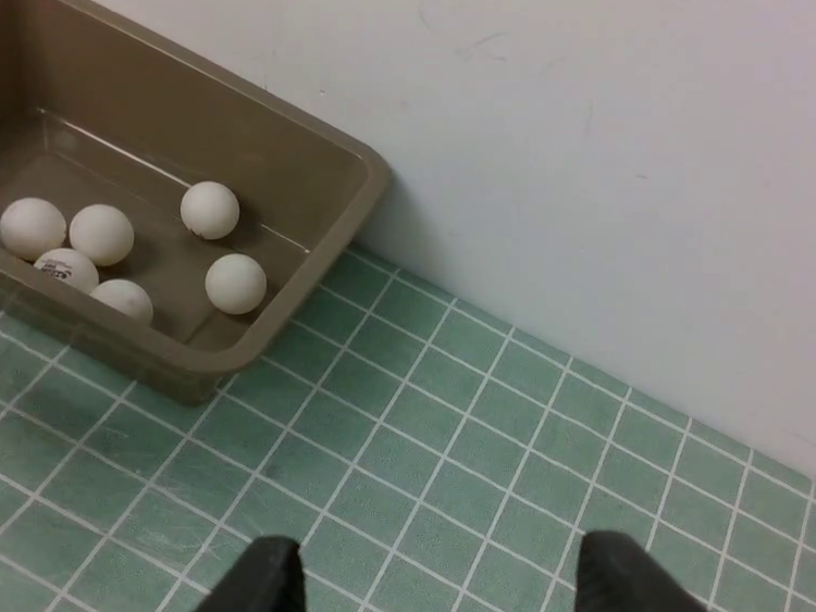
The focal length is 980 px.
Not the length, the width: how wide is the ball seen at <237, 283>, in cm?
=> roughly 3.8 centimeters
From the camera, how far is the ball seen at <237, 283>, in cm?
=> roughly 63.0 centimeters
